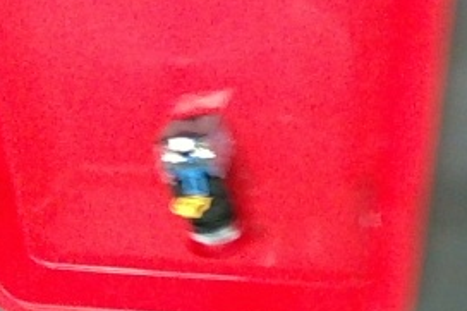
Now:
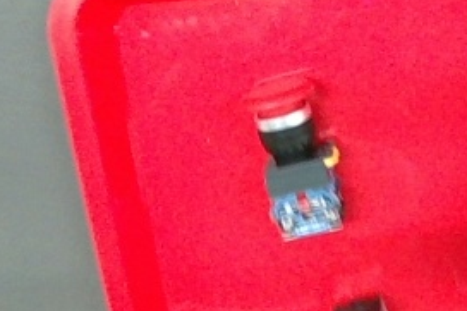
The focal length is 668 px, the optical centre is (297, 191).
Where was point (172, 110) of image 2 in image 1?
out of view
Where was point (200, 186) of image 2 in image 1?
out of view
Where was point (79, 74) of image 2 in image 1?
out of view
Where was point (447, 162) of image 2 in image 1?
out of view
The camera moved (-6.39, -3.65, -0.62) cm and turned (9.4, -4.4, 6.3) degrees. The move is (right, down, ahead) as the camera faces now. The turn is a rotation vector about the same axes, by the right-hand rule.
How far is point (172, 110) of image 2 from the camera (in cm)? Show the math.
Match in image 1: out of view, so can't triangulate
Depth by eye ≈ 35.5 cm
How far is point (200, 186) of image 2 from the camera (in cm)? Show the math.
Match in image 1: out of view, so can't triangulate
Depth by eye ≈ 36.8 cm
